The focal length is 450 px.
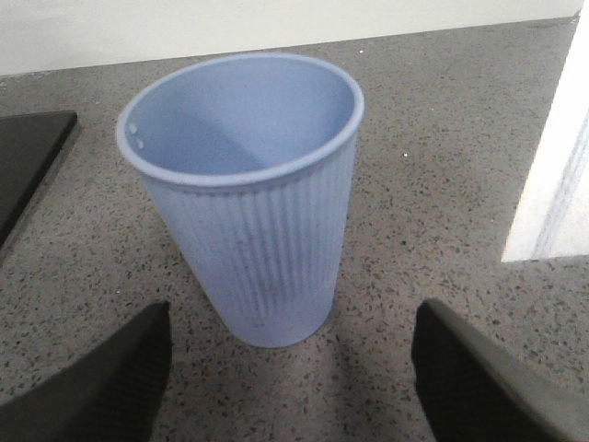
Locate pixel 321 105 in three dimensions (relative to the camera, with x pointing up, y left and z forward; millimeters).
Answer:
(41, -12, 179)

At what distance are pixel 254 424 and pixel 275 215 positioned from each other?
0.093 metres

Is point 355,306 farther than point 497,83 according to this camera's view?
No

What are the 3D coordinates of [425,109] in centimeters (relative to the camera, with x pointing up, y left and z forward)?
(7.6, -10.1, 34.3)

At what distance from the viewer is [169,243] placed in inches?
10.17

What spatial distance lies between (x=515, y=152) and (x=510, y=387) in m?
0.254

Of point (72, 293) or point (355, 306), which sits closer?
point (355, 306)

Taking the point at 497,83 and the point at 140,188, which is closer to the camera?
the point at 140,188

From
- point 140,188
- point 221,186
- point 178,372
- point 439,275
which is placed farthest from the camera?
point 140,188

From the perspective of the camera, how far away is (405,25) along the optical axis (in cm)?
43.5

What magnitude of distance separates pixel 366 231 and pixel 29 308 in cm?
17.9

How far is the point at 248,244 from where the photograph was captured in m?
0.145

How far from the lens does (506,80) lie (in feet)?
1.199

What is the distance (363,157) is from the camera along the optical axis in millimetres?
304

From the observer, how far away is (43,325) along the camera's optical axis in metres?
0.223

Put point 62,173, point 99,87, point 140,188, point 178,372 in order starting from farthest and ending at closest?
1. point 99,87
2. point 62,173
3. point 140,188
4. point 178,372

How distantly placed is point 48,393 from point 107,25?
0.419 metres

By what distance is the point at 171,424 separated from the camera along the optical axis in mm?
182

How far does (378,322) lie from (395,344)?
0.013 meters

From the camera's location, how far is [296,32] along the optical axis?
1.419ft

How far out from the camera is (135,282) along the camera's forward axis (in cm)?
23.8

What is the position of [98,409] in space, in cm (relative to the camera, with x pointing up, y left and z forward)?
(-3.3, 3.2, 7.5)

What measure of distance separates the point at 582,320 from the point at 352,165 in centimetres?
13.7
